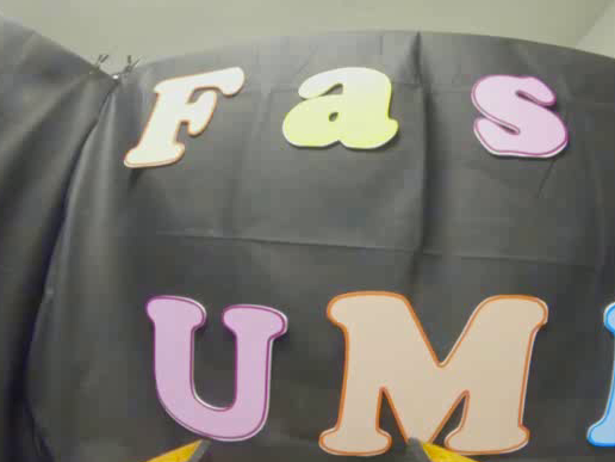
farther-by the spot at <361, 203> vs the spot at <449, 411>: 15.6 cm
the spot at <429, 276> depth estimate: 61.3 cm
the spot at <30, 296> depth (from camera): 74.4 cm
measured depth of the spot at <233, 387>: 64.3 cm
the spot at <228, 296> camera depth: 69.6 cm
